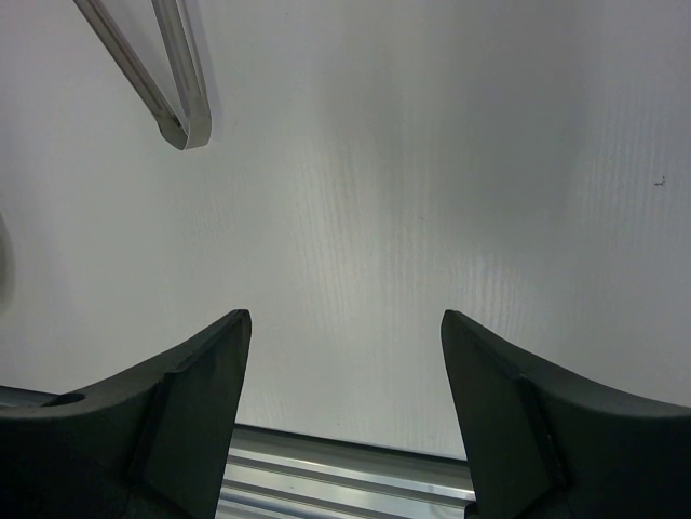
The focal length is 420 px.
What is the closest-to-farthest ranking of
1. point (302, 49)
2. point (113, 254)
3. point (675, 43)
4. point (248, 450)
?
point (675, 43)
point (302, 49)
point (113, 254)
point (248, 450)

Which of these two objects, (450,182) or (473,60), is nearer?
(473,60)

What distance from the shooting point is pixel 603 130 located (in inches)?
7.99

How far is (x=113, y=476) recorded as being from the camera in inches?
2.56

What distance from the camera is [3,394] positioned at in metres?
0.442

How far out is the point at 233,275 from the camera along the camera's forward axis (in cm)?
29.8

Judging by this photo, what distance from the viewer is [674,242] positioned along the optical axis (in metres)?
0.209

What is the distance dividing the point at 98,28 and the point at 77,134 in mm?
84

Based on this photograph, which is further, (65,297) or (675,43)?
(65,297)

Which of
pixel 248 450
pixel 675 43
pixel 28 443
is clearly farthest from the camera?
pixel 248 450

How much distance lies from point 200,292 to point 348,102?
0.175 m

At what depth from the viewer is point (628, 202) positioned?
210mm

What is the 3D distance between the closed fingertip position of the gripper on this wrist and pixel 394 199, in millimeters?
115

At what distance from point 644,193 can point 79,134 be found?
1.164ft

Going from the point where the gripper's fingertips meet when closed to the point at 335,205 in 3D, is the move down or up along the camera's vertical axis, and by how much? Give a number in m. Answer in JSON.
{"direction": "up", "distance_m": 0.055}

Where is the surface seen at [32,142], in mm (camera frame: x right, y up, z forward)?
(-238, 91, 313)

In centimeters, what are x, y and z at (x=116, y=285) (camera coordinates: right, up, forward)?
(-18.8, -1.7, 33.7)

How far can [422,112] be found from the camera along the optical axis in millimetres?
225

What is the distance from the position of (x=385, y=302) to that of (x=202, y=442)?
17.8 cm

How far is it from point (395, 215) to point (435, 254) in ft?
0.108

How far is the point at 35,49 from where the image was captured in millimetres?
285

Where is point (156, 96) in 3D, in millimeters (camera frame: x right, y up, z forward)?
(-119, 103, 257)

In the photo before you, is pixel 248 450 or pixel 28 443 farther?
pixel 248 450

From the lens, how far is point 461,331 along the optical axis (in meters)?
0.126

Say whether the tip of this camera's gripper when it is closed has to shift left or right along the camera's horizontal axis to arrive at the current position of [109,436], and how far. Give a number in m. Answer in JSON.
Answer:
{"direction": "left", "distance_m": 0.035}

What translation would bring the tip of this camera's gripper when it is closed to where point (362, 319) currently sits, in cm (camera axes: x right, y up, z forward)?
(1.0, -1.7, 13.0)

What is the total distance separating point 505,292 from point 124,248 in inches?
10.83
